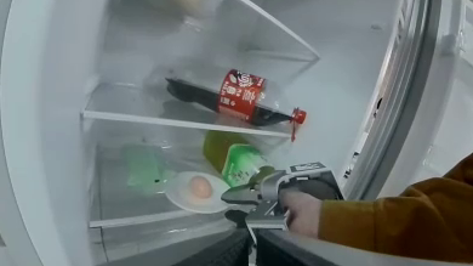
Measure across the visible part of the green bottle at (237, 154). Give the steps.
True size: about 11.3 cm
Endpoints: (219, 173), (249, 143)
Size in pixels = sqrt((249 - 219)^2 + (173 - 143)^2) = 42 px
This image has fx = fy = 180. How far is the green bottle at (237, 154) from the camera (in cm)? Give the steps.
Depth = focal length * true size / size in pixels = 180 * 11.3 / 42 = 48.4 cm
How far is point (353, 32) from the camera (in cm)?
33.8
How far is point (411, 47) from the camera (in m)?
0.261
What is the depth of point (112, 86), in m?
0.374
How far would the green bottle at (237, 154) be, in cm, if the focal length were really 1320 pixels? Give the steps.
Depth = focal length * true size / size in pixels = 1320 * 11.3 / 42 = 355.1 cm
